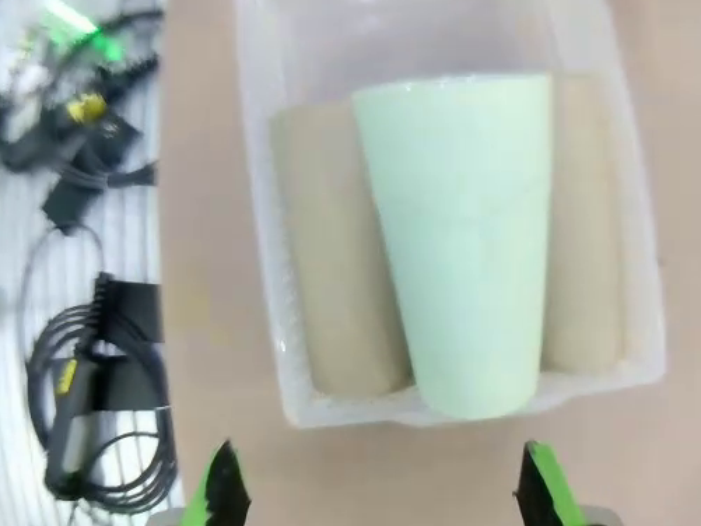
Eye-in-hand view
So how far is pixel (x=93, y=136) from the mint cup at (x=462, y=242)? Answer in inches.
As the crow flies, pixel (x=93, y=136) to the mint cup at (x=462, y=242) is 19.5 inches.
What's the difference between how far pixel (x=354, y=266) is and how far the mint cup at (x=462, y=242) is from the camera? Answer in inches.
Measured from the camera, pixel (x=354, y=266) sits behind the mint cup at (x=462, y=242) by 2.6 inches.
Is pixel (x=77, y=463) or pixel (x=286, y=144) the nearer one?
Of pixel (x=77, y=463) and pixel (x=286, y=144), the lower depth value goes to pixel (x=286, y=144).
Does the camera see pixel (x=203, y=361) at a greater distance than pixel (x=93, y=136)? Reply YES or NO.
NO
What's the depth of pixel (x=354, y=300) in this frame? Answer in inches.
From the lens, pixel (x=354, y=300) is about 10.3 inches away.
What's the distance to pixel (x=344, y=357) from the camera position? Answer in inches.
The distance between the lens and pixel (x=344, y=357) is 10.5 inches.
